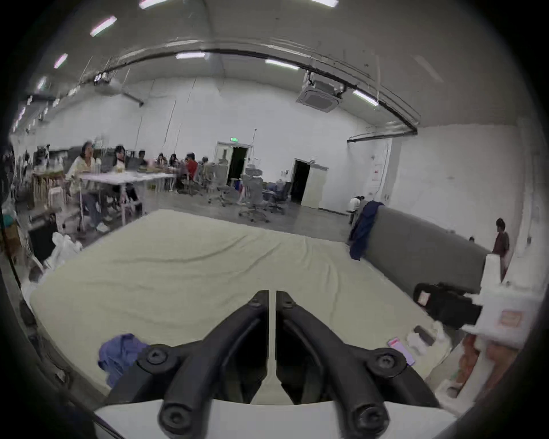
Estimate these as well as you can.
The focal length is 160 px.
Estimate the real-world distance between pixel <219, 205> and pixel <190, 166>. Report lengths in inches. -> My estimate is 61.4 in.
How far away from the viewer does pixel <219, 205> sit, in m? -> It's about 3.995 m away.
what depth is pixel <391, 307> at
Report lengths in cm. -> The depth is 67.1 cm.
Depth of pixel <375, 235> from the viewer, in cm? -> Close to 125.2 cm.
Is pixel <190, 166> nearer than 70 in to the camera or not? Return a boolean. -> false
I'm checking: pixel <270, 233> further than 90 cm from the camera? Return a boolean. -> true
